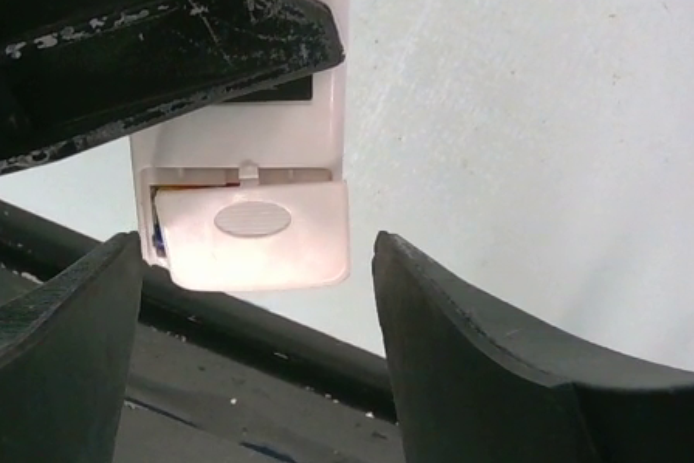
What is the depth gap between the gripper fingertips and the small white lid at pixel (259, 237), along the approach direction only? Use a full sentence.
The gripper's remaining advance to be level with the small white lid at pixel (259, 237) is 0.6 cm.
